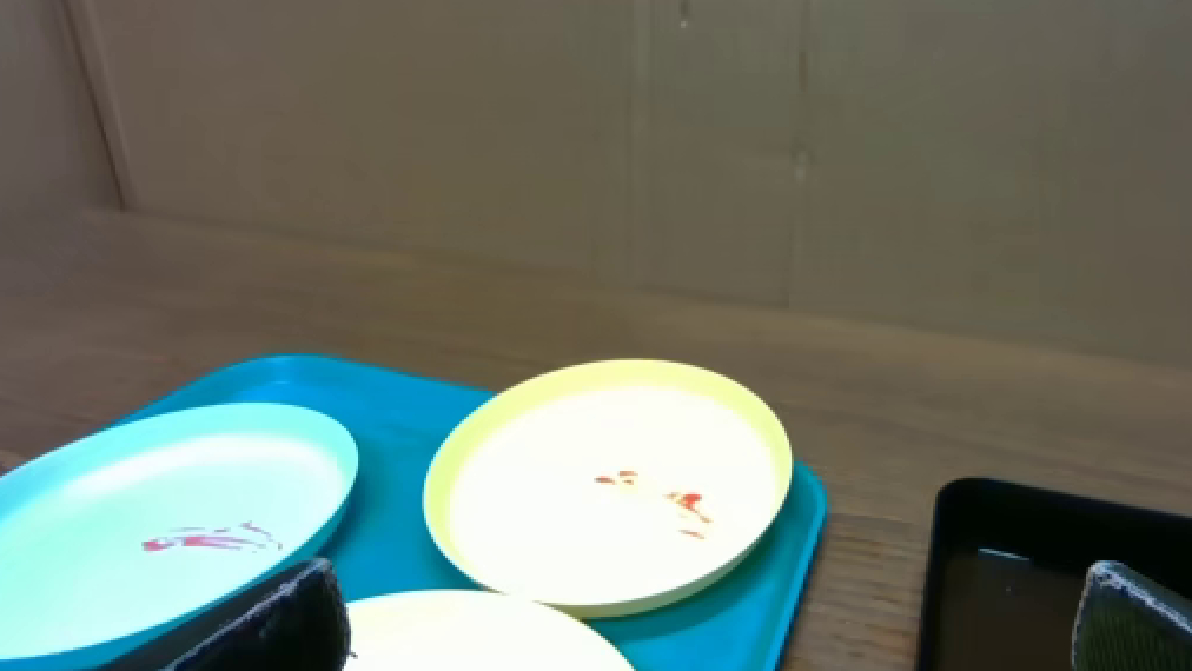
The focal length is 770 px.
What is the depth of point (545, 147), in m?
0.69
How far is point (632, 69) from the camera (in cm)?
63.4
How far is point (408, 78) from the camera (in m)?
0.71
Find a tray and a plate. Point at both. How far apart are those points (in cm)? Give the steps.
Tray: pixel (700, 646), depth ≈ 31.8 cm
Plate: pixel (611, 476), depth ≈ 40.6 cm
Gap in the image plane ≈ 7.2 cm
Depth gap = 40.6 − 31.8 = 8.8 cm
Distance = √(gap in the image plane² + depth gap²) = √(7.2² + 8.8²) = 11.4 cm
